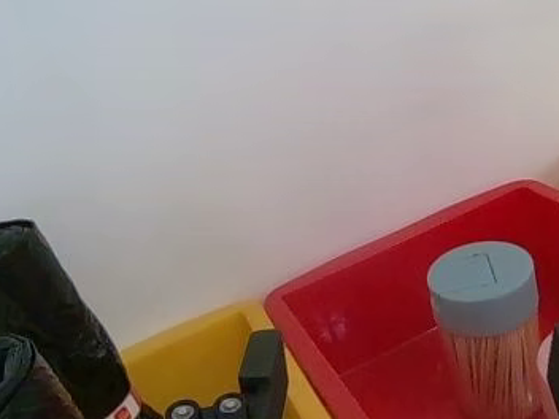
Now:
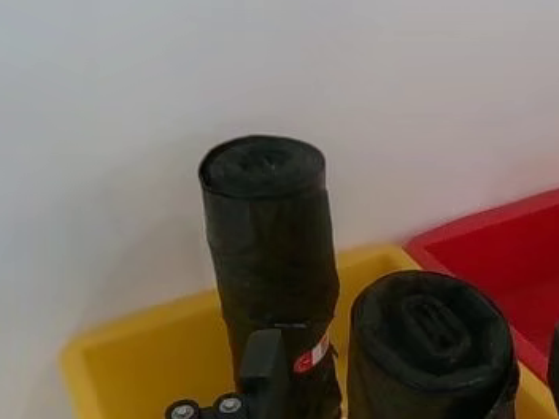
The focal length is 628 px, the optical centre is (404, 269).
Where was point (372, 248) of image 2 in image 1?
[231, 310]
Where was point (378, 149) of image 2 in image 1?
[212, 209]
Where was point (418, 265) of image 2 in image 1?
[271, 323]
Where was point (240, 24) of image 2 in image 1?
[2, 124]
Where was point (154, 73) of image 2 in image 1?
out of view
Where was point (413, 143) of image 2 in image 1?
[254, 194]
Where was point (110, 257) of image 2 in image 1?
out of view
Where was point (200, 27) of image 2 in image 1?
out of view
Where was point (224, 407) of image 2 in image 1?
on the gripper
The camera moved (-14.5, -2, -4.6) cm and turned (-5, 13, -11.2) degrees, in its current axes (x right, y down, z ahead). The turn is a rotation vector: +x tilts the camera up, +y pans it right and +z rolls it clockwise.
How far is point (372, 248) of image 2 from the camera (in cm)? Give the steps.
In image 1: (231, 310)
Lens distortion: small
With the camera's turn undone = (231, 310) rotated by (5, -13, 11.2) degrees = (65, 204)
Disparity in x = 65 - 372 = -307 px
Pixels from centre = 65 - 404 = -339 px
Depth = (focal length × move right - pixels from centre × move ahead) / disparity = (628 × (-14.5) - (-339) × (-4.6)) / (-307) = (-9106 - 1559.4) / (-307) = -10665.4 / (-307) = 34.7 cm
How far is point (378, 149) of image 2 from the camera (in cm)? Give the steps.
In image 1: (212, 209)
Lens distortion: small
With the camera's turn undone = (212, 209) rotated by (5, -13, 11.2) degrees = (61, 88)
Disparity in x = 61 - 378 = -317 px
Pixels from centre = 61 - 404 = -343 px
Depth = (focal length × move right - pixels from centre × move ahead) / disparity = (628 × (-14.5) - (-343) × (-4.6)) / (-317) = (-9106 - 1577.8) / (-317) = -10683.8 / (-317) = 33.7 cm
